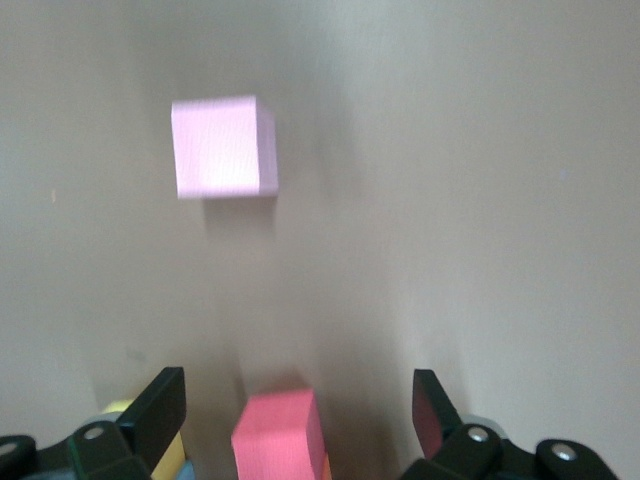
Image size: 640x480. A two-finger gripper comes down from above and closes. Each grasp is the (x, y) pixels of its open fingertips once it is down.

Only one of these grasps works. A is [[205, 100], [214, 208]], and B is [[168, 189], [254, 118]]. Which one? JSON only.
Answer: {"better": "A", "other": "finger_hits_object"}

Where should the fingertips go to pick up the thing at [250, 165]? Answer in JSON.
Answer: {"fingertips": [[227, 207], [230, 98]]}

